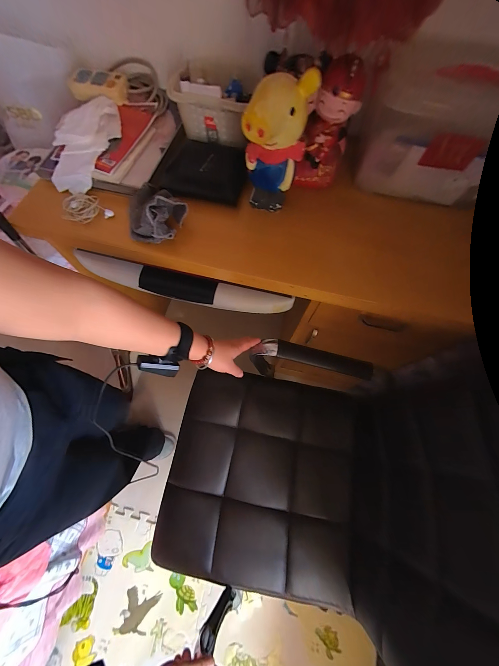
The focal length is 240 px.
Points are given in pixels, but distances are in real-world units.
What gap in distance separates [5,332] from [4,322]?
0.075 ft

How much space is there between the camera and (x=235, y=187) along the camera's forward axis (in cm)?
51.8

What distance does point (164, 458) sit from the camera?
1.050m

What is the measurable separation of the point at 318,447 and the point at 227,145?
80.1 cm

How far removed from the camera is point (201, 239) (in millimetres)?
504

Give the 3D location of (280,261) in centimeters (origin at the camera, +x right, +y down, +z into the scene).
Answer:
(6.6, -15.0, 51.1)

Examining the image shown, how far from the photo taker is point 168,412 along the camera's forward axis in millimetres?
1147

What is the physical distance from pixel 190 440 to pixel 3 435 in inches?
20.27

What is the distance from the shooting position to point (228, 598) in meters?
0.520

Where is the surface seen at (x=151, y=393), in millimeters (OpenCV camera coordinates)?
(-467, 287, 1154)

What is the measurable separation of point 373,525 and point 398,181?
0.766 metres

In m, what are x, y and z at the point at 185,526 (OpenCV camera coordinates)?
(-0.156, 0.469, 0.586)

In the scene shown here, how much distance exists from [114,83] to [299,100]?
0.495m

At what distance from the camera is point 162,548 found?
0.577 meters

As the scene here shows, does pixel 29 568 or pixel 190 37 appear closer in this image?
pixel 190 37

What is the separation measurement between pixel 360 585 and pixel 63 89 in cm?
132.8

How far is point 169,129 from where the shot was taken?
0.614m

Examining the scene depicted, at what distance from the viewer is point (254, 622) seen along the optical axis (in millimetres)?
931

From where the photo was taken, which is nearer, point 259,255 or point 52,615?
point 259,255

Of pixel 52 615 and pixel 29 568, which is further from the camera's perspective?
pixel 52 615

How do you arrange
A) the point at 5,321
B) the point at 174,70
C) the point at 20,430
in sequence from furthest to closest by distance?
1. the point at 174,70
2. the point at 20,430
3. the point at 5,321

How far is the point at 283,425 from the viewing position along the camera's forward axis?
67.9 centimetres

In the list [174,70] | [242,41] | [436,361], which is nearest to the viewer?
[242,41]
